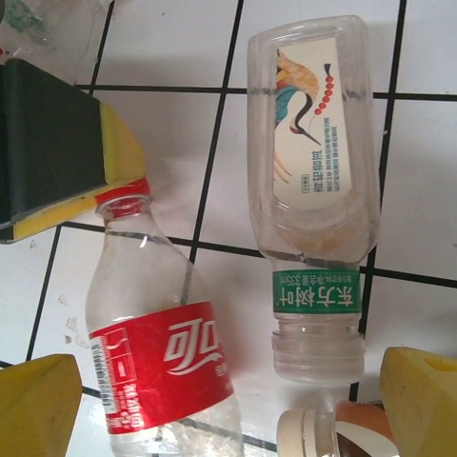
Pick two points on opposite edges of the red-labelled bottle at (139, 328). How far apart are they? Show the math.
Actual size ≈ 5.6 cm
Endpoints: (91, 338), (213, 313)
Size in the image = √((213 - 91)² + (338 - 313)²) = 125 px
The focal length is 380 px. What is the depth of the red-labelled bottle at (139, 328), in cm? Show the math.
Depth = focal length × actual size / size in the image = 380 × 5.6 / 125 = 17.0 cm
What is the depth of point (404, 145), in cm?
20.5
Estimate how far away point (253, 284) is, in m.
0.214
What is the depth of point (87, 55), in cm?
27.5
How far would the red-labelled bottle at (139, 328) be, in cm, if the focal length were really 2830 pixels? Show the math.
Depth = focal length × actual size / size in the image = 2830 × 5.6 / 125 = 126.8 cm
